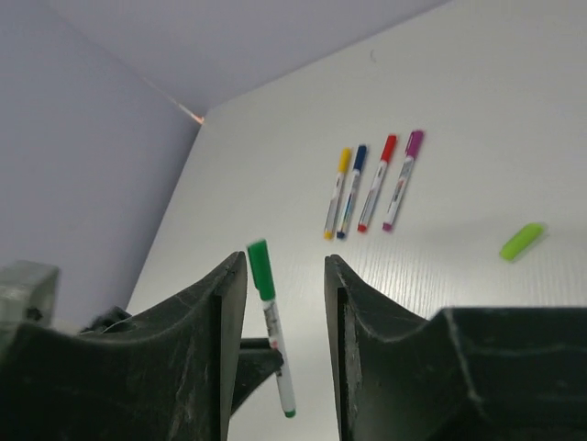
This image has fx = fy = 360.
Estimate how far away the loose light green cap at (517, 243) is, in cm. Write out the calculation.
Physical size ≈ 4.7 cm
Edges: (501, 258), (542, 223)
Apparent size = √((542 − 501)² + (258 − 223)²) = 54 px
Depth = focal length × physical size / apparent size = 360 × 4.7 / 54 = 31.3 cm
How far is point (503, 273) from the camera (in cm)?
33.0
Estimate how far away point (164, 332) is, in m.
0.067
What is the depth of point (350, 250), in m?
0.448
